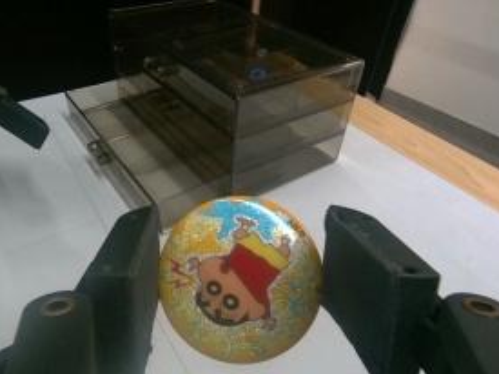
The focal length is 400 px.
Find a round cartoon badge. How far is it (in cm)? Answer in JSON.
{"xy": [238, 256], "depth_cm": 8.5}
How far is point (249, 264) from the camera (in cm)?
8.4
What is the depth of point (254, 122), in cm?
29.3
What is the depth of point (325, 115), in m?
0.337
